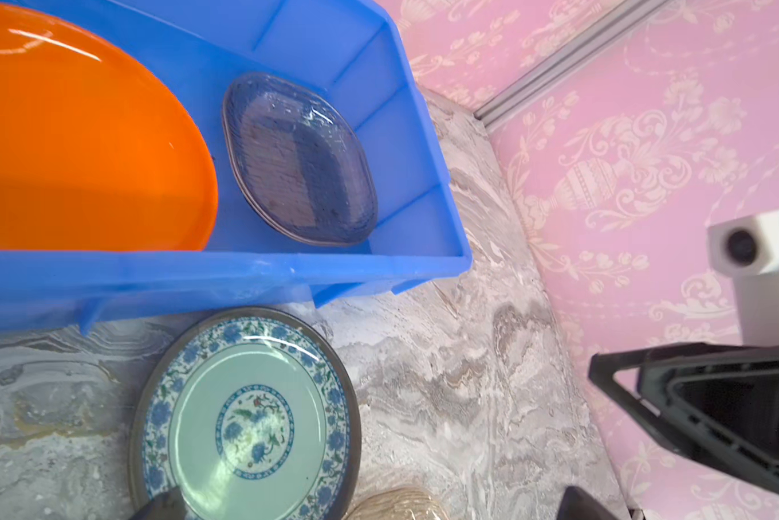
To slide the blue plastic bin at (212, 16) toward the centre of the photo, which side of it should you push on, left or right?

left

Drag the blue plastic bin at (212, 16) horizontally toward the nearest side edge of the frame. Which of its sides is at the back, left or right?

right

